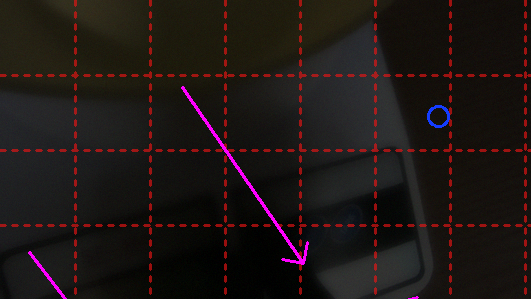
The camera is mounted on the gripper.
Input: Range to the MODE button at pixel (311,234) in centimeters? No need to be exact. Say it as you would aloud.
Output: ten centimetres
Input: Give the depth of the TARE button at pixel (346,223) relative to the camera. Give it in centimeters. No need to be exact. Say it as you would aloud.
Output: ten centimetres
